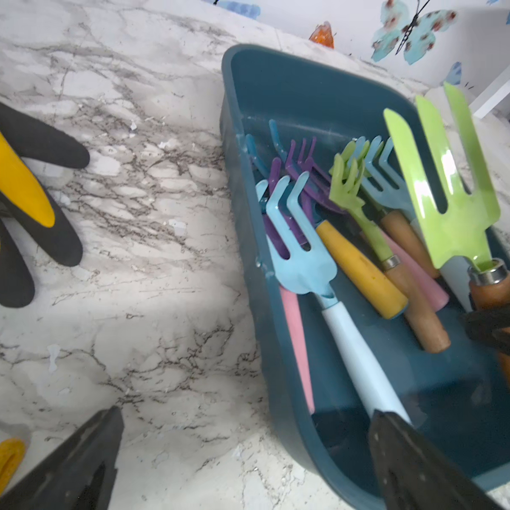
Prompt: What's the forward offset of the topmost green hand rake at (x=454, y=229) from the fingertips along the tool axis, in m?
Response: 0.090

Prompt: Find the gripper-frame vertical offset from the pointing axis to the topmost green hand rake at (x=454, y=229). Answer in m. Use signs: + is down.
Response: -0.029

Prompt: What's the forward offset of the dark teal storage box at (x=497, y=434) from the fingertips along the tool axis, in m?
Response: 0.067

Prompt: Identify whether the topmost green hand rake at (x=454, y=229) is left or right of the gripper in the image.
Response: right

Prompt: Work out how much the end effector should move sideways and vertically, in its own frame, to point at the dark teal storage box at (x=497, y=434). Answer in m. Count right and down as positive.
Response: 0.181, 0.109

